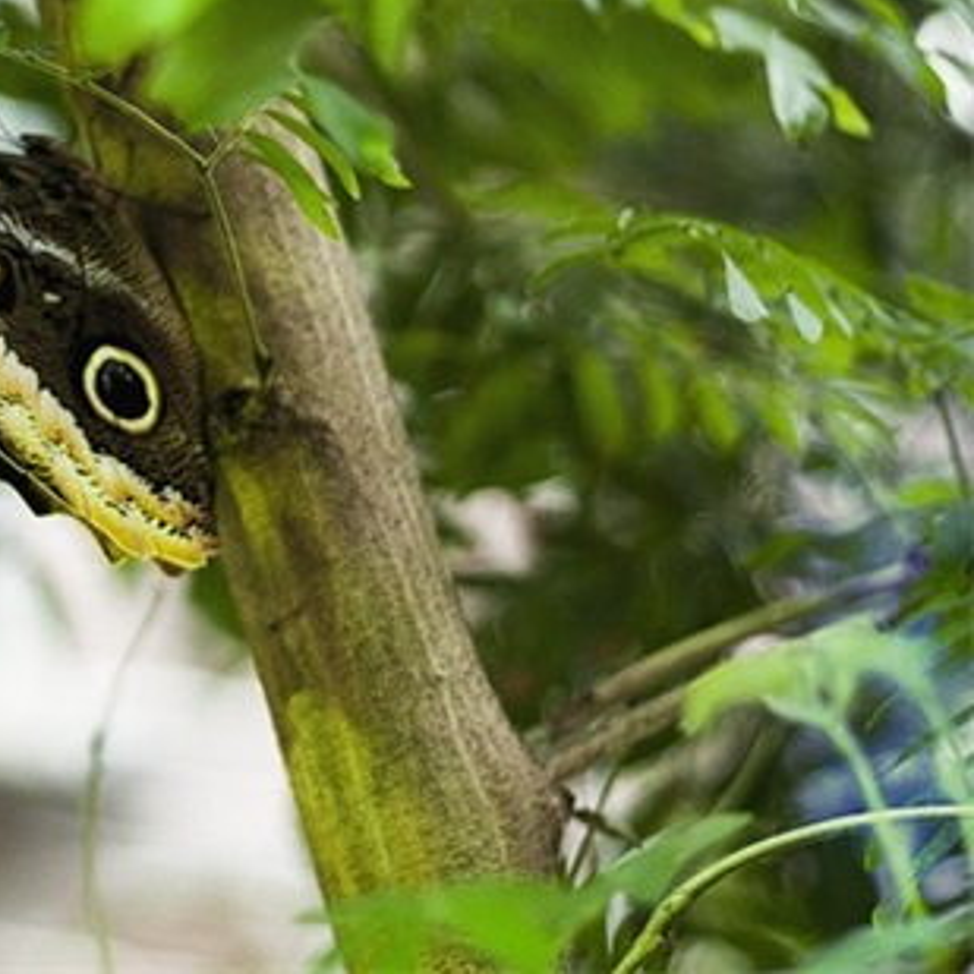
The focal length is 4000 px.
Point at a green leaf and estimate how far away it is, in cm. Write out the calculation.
Position in the image: (808, 676)
Endpoints: (685, 701), (925, 654)
Size in pixels = √((925 - 685)² + (701 - 654)²) = 245 px
Real size ≈ 4.1 cm
Depth = focal length · real size / size in pixels = 4000 · 4.1 / 245 = 66.9 cm
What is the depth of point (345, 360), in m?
0.731
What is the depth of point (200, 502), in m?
0.716
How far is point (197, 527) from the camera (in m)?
0.714
